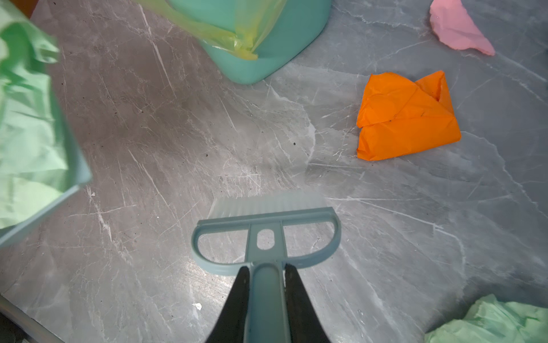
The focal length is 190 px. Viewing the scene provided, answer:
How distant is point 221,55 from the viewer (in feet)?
0.752

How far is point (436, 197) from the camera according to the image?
0.215m

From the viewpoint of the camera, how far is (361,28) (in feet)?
0.896

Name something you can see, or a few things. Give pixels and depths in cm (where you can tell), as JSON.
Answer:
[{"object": "orange scrap", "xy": [406, 119], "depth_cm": 21.7}, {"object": "small brush", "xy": [267, 220]}]

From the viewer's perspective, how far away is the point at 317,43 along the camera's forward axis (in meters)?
0.284

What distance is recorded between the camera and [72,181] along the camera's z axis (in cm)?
11.5

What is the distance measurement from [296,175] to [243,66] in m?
0.147

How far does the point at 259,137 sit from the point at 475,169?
253 millimetres

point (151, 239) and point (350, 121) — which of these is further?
point (151, 239)

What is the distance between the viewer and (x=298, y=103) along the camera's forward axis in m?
0.272

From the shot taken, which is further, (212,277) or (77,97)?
(77,97)

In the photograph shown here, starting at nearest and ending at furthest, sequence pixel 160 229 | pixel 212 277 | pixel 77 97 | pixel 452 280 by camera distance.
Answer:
pixel 452 280 < pixel 212 277 < pixel 160 229 < pixel 77 97

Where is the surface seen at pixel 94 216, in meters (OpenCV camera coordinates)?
(-0.282, 0.078, 0.315)

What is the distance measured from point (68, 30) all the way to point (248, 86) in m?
0.469

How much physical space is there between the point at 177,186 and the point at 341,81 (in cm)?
27.4

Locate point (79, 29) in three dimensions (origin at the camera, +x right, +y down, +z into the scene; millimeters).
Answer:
(-411, -279, 421)

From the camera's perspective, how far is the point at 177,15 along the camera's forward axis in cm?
16.0

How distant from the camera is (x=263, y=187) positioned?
0.260 meters
